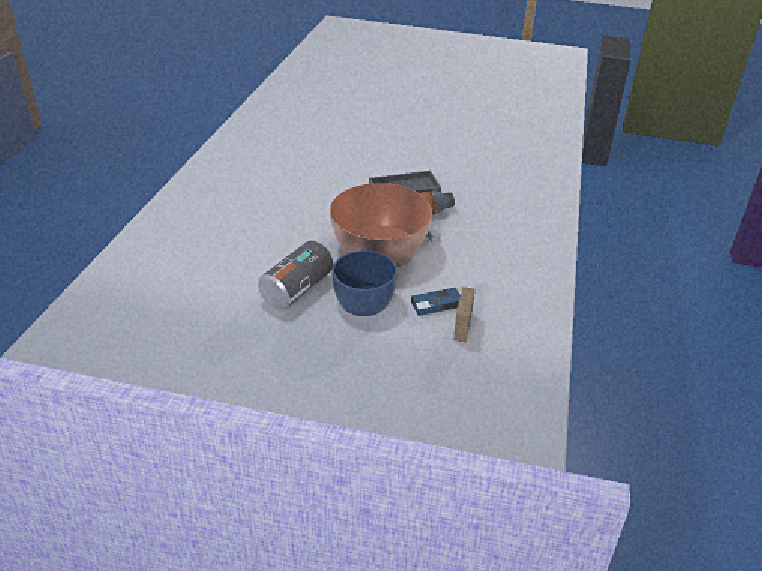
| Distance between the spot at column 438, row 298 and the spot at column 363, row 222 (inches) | 10.0 |
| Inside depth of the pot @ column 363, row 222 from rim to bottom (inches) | 3.1 |
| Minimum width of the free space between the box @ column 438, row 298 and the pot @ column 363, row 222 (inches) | 3.2 |
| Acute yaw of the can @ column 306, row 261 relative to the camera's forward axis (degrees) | 33 |
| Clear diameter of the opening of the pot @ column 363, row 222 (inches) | 7.0 |
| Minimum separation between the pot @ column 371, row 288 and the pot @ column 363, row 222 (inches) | 0.3 |
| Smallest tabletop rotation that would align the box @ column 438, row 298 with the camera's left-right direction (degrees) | 18 |
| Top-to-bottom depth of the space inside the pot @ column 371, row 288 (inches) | 2.3 |
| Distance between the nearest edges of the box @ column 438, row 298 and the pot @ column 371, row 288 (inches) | 1.2 |
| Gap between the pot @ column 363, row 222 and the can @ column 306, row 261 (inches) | 1.3 |
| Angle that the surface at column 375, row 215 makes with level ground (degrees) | 67 |
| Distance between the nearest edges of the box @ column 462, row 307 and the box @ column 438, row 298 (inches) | 0.4 |
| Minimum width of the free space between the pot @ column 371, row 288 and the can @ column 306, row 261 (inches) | 0.9 |
